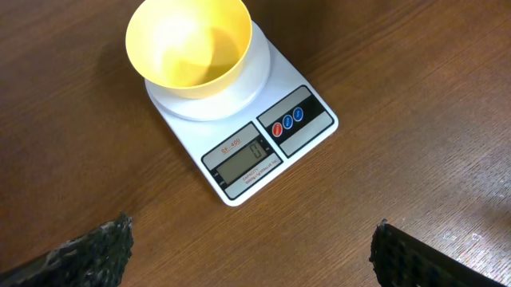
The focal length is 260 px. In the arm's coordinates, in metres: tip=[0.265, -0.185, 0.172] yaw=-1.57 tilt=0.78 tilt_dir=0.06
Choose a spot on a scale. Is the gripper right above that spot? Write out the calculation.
Scale: at (263, 147)
Going straight down, the gripper lands at: (264, 233)
Offset right in the picture ≈ 0.000 m
Offset up in the picture ≈ 0.086 m
Picture right, in the arm's axes = (cos(yaw), sin(yaw)) = (cos(-1.57), sin(-1.57)) = (0.001, -1.000)
Picture up, in the arm's axes = (-sin(yaw), cos(yaw)) = (1.000, 0.001)
Move = offset right × picture right + offset up × picture up = 0.000 × (0.001, -1.000) + 0.086 × (1.000, 0.001) = (0.086, 0.000) m
Target = tip + move = (0.265, -0.185) + (0.086, 0.000) = (0.351, -0.185) m
Distance to move = √(0.086² + 0.000²) = 0.086 m
Lined up (within 0.02 m)? 0.086 ≥ 0.02, so no
